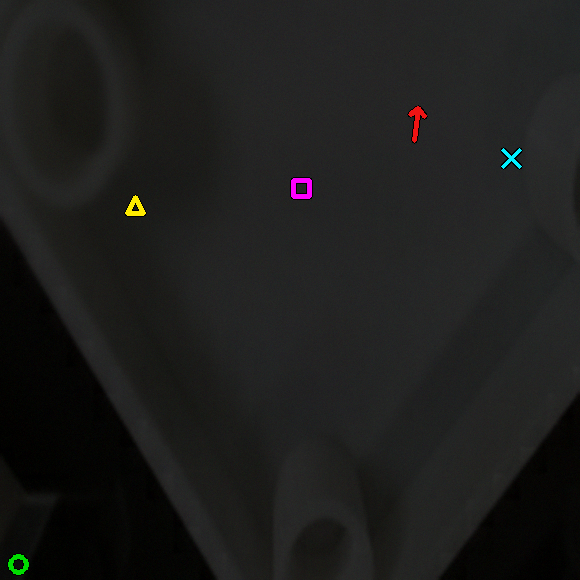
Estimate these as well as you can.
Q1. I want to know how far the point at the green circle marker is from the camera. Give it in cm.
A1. roughly 7.1 cm

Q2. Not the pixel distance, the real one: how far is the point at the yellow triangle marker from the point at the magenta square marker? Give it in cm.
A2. roughly 5.5 cm

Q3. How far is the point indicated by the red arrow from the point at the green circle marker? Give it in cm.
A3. roughly 13.9 cm

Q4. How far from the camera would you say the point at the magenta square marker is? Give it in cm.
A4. roughly 17.6 cm

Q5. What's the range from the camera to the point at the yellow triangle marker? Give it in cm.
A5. roughly 17.5 cm

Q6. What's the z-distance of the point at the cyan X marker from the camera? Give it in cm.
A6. roughly 17.6 cm

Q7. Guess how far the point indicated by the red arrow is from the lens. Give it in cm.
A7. roughly 17.3 cm

